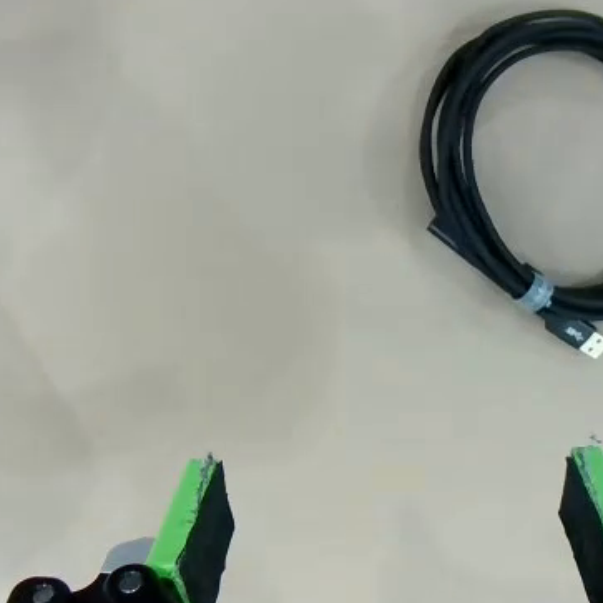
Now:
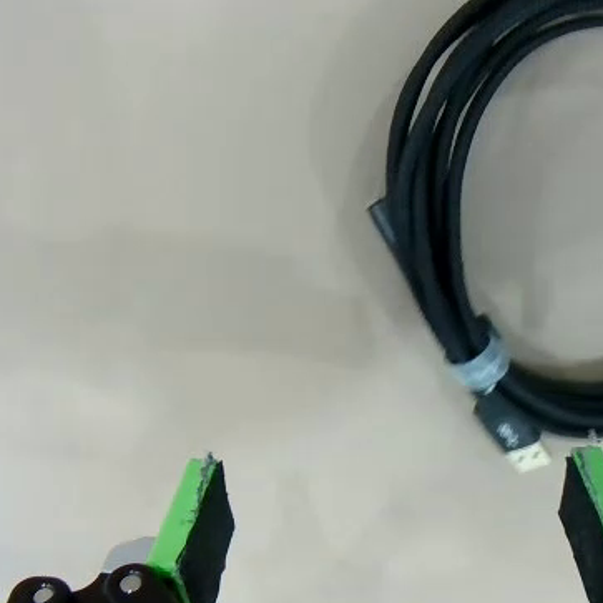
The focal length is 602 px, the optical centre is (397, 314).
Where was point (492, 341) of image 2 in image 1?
[536, 275]
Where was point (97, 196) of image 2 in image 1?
[257, 284]
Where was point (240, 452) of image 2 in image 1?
[408, 420]
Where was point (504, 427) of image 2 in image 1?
[569, 330]
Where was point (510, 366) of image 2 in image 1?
[555, 287]
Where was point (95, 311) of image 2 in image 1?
[279, 360]
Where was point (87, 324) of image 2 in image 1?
[276, 372]
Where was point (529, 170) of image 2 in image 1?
[515, 166]
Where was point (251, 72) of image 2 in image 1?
[329, 171]
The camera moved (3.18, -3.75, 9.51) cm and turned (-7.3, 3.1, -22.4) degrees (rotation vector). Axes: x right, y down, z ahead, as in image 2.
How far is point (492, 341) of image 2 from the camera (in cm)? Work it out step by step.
Match in image 1: (536, 275)
Lens distortion: small
Without the rotation = (536, 275) rotated by (7.3, -3.1, 22.4) degrees = (523, 250)
Disparity in y = 250 - 341 = -91 px
Pixels from centre = 250 - 314 = -64 px
Depth = (focal length × move down - pixels from centre × move ahead) / disparity = (602 × (-3.75) - (-64) × 9.51) / (-91) = (-2257.5 - (-608.64)) / (-91) = -1648.86 / (-91) = 18.1 cm
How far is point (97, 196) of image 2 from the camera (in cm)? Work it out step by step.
Match in image 1: (257, 284)
Lens distortion: too large to triangulate
Depth by eye ≈ 17.0 cm
